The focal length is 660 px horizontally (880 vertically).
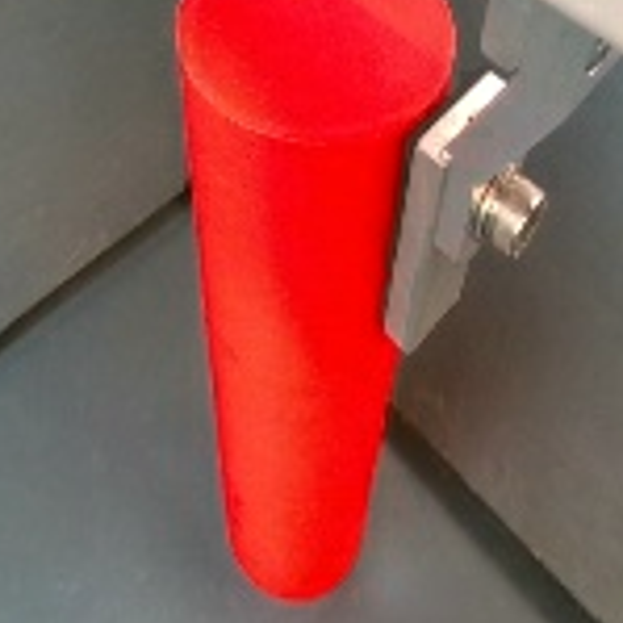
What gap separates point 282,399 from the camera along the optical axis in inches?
5.91

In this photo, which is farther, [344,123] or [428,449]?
[428,449]

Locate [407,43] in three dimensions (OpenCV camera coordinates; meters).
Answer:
(0.017, -0.036, 0.120)

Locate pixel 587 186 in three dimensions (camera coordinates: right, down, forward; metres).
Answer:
(0.090, -0.031, 0.219)

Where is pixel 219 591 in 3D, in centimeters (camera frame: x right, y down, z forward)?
(-3.2, 7.2, 22.0)

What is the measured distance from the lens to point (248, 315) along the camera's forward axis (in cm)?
13.6

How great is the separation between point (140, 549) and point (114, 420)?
44 millimetres

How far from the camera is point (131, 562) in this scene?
0.224 meters

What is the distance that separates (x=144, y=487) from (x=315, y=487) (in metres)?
0.090

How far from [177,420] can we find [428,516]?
99 millimetres

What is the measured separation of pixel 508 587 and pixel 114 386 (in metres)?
0.158

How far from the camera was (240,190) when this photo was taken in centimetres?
11.6

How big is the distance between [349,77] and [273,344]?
0.148ft

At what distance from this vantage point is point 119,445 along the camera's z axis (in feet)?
0.811

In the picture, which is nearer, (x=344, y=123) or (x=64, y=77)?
(x=344, y=123)

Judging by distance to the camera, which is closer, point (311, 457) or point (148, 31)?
point (311, 457)

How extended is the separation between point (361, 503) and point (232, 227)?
0.330ft

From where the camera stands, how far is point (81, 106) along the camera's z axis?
0.916 ft

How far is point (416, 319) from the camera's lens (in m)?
0.131

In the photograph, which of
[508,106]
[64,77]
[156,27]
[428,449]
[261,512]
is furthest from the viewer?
[156,27]

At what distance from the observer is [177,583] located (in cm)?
22.1

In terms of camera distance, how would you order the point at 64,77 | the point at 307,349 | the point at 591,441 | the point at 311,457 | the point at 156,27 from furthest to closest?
the point at 156,27
the point at 64,77
the point at 591,441
the point at 311,457
the point at 307,349

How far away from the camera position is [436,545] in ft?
0.756
